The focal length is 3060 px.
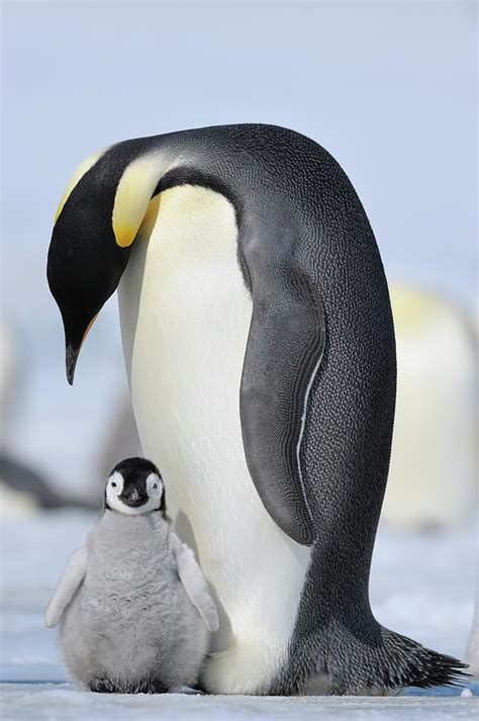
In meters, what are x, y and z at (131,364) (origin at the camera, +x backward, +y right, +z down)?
(-7.09, -0.25, 0.01)

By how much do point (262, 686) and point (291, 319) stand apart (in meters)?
0.79

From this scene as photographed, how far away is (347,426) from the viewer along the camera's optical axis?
663 cm

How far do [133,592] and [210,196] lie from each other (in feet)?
3.43

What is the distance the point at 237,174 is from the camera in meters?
6.74

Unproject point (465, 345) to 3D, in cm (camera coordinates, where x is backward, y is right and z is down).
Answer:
(-1945, 144, -10)

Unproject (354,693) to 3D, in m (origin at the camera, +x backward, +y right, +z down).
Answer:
(-6.66, 0.25, 0.72)

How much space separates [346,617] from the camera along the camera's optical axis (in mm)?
6734

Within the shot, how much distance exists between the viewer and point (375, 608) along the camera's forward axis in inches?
408

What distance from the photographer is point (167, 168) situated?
6.89 metres

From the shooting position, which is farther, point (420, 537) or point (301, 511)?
point (420, 537)

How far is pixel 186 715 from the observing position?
514 centimetres

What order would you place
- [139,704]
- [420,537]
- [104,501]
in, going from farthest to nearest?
1. [420,537]
2. [104,501]
3. [139,704]

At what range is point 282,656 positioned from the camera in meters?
6.55

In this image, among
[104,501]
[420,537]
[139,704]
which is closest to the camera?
[139,704]

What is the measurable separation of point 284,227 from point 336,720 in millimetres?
1650

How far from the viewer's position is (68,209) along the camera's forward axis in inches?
269

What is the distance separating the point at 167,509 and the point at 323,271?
26.1 inches

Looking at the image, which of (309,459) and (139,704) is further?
(309,459)

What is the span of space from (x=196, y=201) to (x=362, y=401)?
59 centimetres

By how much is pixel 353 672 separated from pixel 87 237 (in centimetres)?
112

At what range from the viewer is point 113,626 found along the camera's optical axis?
614 centimetres
